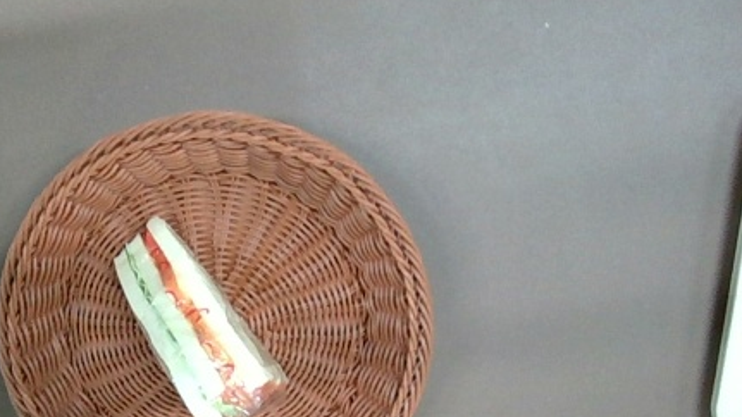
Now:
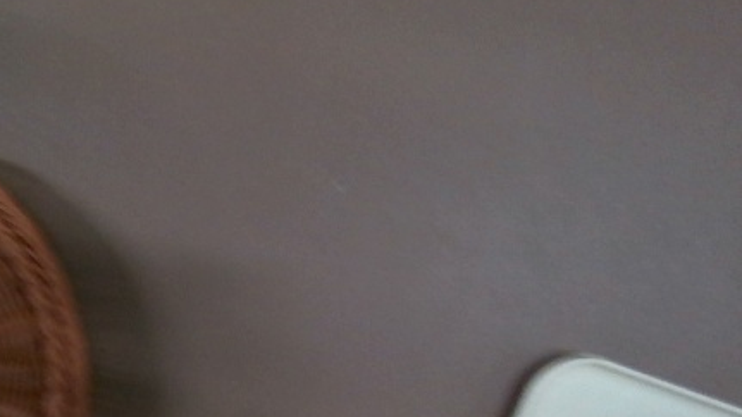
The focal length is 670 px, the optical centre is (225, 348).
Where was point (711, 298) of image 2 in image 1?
out of view
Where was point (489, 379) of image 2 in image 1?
[711, 140]
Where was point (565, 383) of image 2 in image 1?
out of view
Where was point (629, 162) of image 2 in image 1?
out of view
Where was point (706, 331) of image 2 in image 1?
out of view
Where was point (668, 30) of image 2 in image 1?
out of view
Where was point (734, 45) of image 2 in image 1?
out of view
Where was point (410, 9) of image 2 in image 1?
out of view
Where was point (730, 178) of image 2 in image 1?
out of view
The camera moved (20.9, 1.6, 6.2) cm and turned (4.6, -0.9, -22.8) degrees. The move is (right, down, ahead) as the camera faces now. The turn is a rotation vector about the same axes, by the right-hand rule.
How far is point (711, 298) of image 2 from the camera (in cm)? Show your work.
Match in image 1: out of view, so can't triangulate
Estimated depth ≈ 37.8 cm
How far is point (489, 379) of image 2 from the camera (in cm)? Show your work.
Match in image 1: (711, 140)
Lens distortion: small
Corrected for the turn = (711, 140) rotated by (-4.6, 0.9, 22.8) degrees = (755, 399)
Disparity in x = 755 − 489 = 266 px
Pixels from centre = 755 − 225 = 530 px
Depth = (focal length × move right − pixels from centre × move ahead) ÷ disparity = (670 × 20.9 − 530 × 6.2) ÷ 266 = (14003 − 3286) ÷ 266 = 10717 ÷ 266 = 40.3 cm
